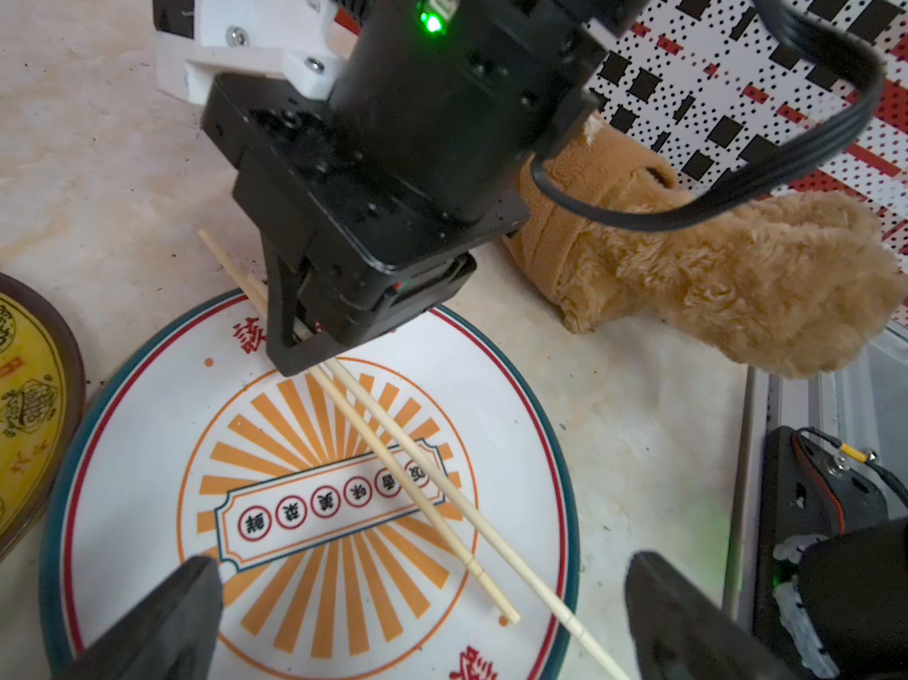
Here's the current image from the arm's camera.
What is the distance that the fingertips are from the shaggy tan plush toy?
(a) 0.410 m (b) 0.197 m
b
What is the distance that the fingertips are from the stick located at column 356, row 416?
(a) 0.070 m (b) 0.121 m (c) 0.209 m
b
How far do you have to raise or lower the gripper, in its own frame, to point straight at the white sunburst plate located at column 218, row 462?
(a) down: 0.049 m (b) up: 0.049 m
a
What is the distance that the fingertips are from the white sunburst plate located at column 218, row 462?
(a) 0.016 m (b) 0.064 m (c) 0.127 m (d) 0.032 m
c
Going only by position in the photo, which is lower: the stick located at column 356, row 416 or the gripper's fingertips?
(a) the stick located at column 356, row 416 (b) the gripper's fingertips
b
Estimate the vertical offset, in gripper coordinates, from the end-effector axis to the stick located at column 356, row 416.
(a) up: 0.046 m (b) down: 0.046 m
b
